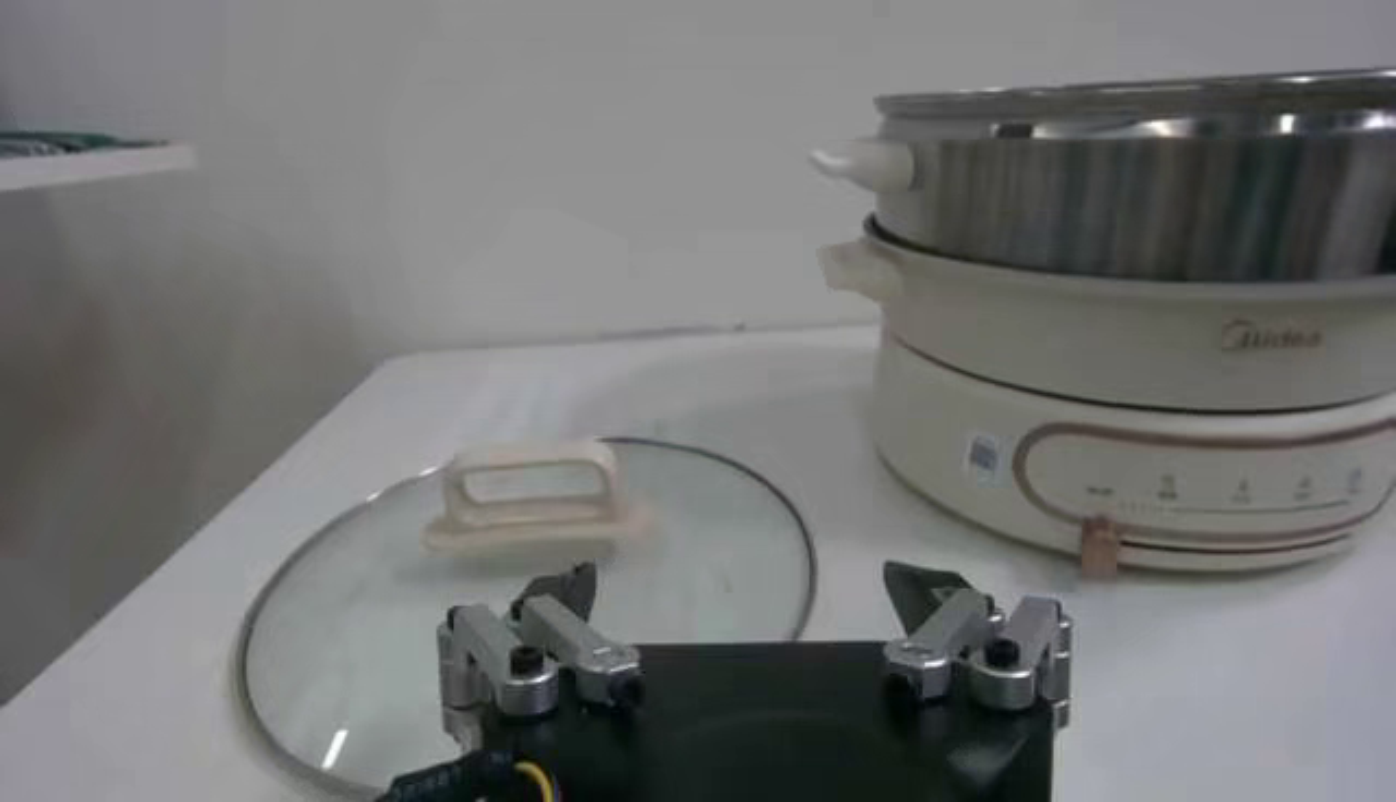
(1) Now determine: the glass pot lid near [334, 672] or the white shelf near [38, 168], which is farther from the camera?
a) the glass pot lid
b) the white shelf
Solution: b)
